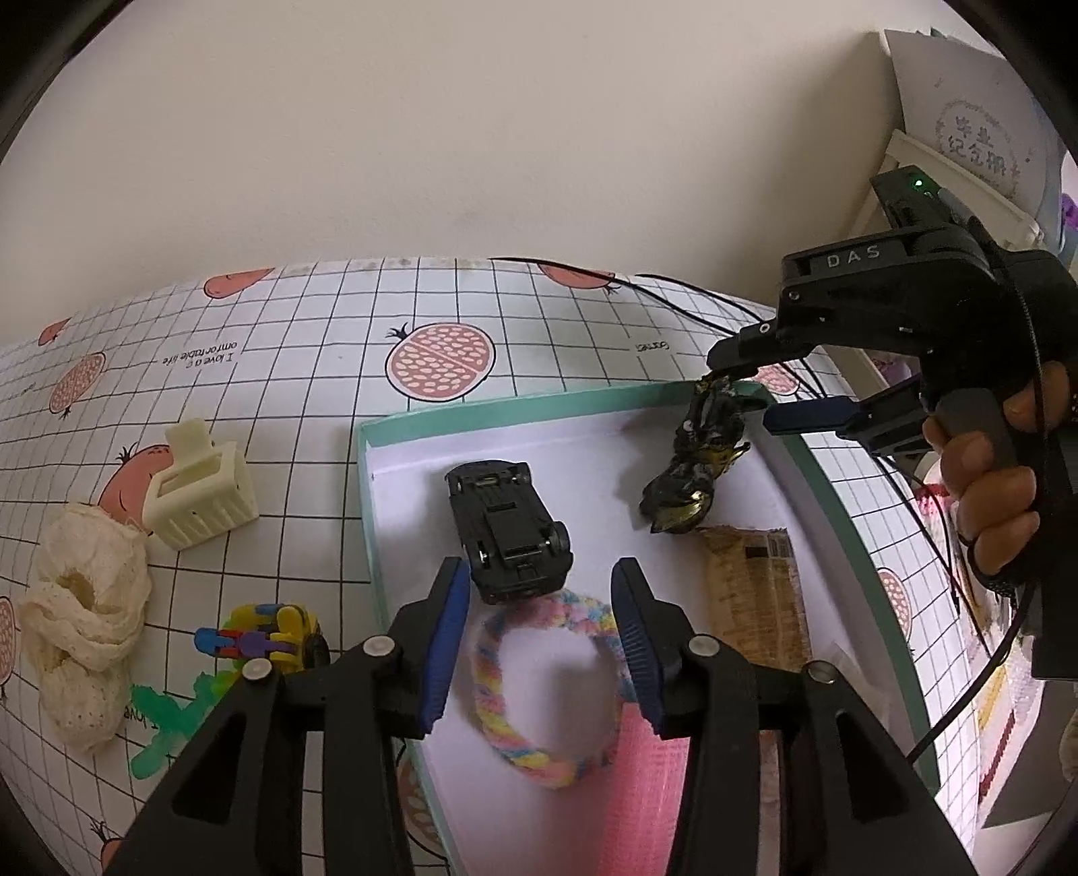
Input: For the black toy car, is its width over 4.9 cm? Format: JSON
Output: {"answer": false}
